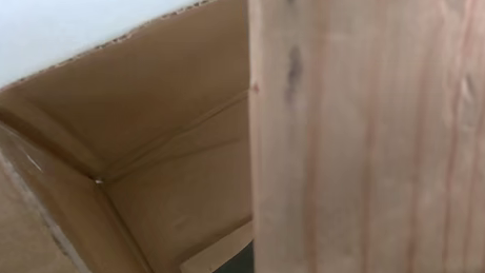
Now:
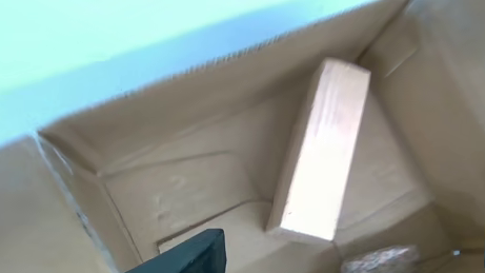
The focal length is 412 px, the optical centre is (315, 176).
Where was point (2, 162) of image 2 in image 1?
out of view
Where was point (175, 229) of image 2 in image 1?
[200, 240]
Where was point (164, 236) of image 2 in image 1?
[188, 250]
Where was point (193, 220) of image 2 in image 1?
[222, 227]
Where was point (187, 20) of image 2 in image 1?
out of view
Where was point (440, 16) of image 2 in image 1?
out of view
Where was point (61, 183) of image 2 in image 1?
[14, 176]
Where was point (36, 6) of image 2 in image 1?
out of view
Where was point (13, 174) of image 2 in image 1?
out of view
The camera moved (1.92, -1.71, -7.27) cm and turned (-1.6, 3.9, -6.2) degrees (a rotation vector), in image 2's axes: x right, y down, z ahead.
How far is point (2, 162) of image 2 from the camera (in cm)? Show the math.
Match in image 1: out of view, so can't triangulate
Estimated depth: about 17.7 cm
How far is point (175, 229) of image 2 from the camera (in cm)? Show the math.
Match in image 1: (200, 240)
Lens distortion: small
With the camera's turn undone = (200, 240) rotated by (1.6, -3.9, 6.2) degrees = (164, 215)
Shift in y = 215 - 229 = -14 px
Pixels from centre = 215 - 176 = 39 px
Depth = (focal length * move down - pixels from centre * move ahead) / shift = (412 * (-1.71) - 39 * (-7.27)) / (-14) = (-704.52 - (-283.53)) / (-14) = -420.99 / (-14) = 30.1 cm
